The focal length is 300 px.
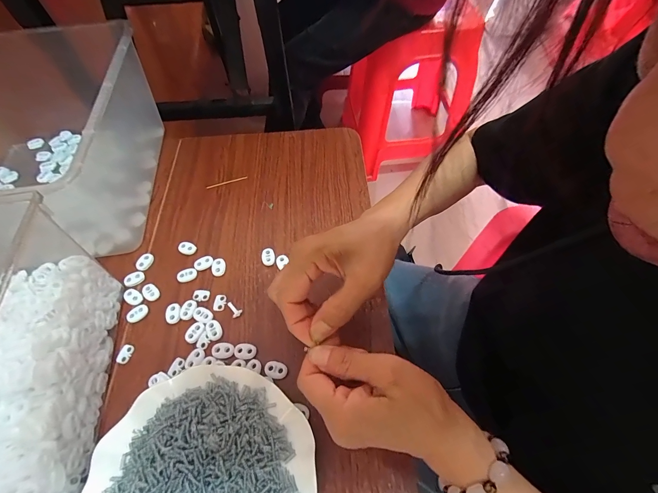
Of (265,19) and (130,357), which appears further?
(265,19)

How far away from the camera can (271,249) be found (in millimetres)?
377

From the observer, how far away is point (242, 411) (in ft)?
0.89

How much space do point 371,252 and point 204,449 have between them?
21.9 cm

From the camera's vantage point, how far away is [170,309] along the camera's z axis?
33.9 centimetres

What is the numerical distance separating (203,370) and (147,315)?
0.11 metres

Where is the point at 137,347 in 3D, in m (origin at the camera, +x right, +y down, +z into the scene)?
(-0.205, 0.108, 0.327)

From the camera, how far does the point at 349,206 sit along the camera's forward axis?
1.358ft

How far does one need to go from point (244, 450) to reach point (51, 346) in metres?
0.19

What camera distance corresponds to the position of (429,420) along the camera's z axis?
0.668 feet

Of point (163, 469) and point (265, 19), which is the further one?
point (265, 19)

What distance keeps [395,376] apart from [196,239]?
302 millimetres

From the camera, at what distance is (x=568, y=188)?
378mm

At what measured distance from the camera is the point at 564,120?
0.37 meters

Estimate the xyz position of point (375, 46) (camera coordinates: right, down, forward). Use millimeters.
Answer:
(117, -508, 772)

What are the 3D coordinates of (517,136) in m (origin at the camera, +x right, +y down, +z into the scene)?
(0.238, -0.139, 0.386)

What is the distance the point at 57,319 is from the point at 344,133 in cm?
42.1

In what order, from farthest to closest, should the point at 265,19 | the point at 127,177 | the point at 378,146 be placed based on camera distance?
1. the point at 378,146
2. the point at 265,19
3. the point at 127,177

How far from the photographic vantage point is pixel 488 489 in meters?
0.19

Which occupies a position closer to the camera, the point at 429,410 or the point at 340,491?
the point at 429,410

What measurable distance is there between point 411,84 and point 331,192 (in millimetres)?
1020

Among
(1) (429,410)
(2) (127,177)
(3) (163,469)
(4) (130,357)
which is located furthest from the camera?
(2) (127,177)

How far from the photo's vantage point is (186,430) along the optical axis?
26.4 centimetres
